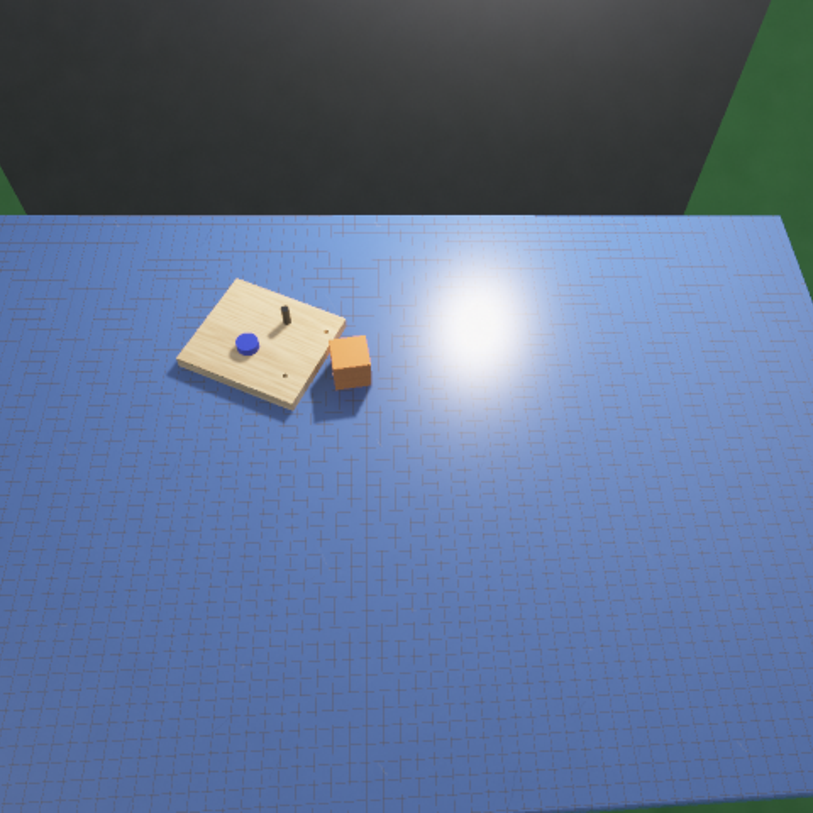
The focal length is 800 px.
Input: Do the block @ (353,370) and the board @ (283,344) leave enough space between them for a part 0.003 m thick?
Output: yep
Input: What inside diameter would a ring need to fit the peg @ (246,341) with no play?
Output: 0.026 m
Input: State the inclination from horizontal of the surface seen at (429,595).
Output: 0 degrees
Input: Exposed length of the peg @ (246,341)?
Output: 0.011 m
